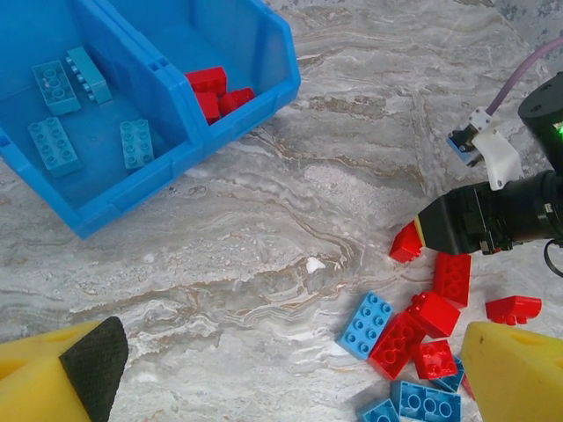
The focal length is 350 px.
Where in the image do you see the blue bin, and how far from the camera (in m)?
[142, 186], 0.347 m

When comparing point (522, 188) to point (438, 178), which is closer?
point (522, 188)

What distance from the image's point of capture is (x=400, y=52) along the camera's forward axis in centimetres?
57.4

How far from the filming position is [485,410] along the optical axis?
3.28 inches

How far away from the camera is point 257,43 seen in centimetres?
42.9

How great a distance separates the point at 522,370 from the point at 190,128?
1.109 ft

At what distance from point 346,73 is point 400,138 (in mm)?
135

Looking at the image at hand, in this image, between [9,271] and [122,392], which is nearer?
[122,392]

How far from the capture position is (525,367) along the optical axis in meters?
0.068

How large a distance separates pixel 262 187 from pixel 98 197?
0.179 m

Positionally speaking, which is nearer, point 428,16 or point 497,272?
point 497,272

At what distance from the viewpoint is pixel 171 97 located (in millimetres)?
328

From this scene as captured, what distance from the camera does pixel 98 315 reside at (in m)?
0.333

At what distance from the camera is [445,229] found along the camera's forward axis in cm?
33.8

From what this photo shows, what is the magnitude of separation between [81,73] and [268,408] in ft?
1.393

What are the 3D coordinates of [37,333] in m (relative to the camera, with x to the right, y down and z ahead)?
(-0.232, 0.114, 0.318)

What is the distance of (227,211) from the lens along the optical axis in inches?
15.83

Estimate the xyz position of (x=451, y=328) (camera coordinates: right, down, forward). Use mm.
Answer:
(172, 121, 356)
